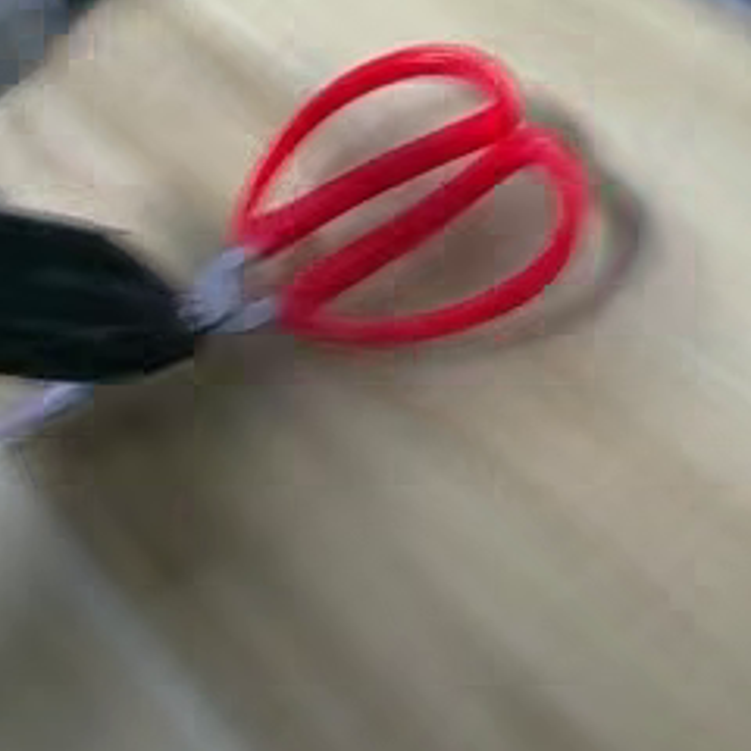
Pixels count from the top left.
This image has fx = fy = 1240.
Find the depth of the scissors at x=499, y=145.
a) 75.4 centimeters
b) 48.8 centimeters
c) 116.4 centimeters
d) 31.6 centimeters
d) 31.6 centimeters

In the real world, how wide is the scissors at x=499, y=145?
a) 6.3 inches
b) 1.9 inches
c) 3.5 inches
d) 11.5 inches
c) 3.5 inches

